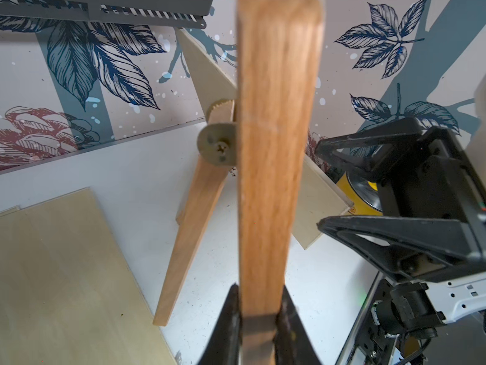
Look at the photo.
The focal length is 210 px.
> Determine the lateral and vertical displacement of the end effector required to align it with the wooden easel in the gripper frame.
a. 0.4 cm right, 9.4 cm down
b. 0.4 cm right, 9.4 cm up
b
